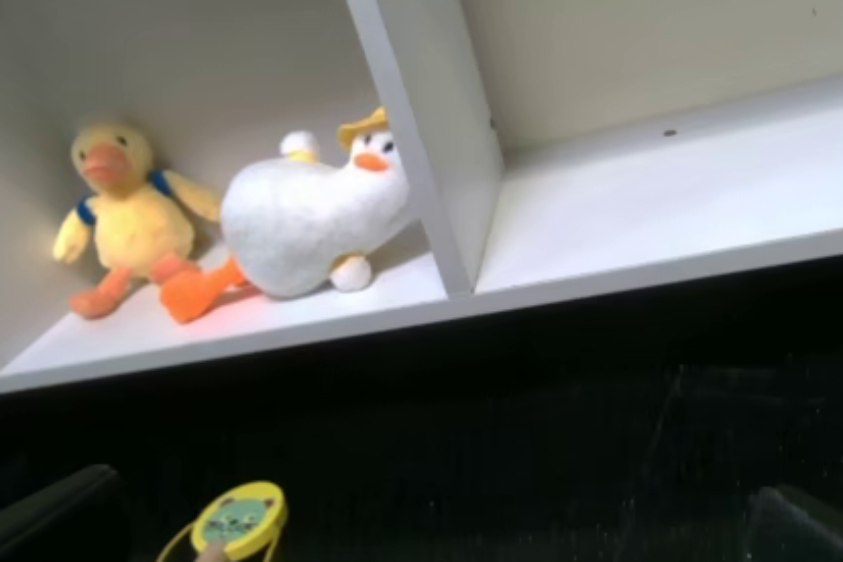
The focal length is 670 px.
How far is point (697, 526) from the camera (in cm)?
27.9
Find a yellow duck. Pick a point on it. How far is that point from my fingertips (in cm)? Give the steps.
Where the fingertips would meet: pixel (448, 486), depth: about 9.9 cm
Yellow duck: pixel (145, 237), depth: about 45.2 cm
Forward = object depth - fingertip depth = 45.2 - 9.9 = 35.3 cm
Right of the fingertips: about -20.5 cm
Down from the fingertips: about -6.1 cm
Straight-line distance = sqrt(forward^2 + right^2 + down^2) = sqrt(35.3^2 + (-20.5)^2 + (-6.1)^2) = 41.3 cm
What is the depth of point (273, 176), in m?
0.352
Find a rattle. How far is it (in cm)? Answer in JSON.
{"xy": [239, 522], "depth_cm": 34.3}
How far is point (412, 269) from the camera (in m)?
0.355
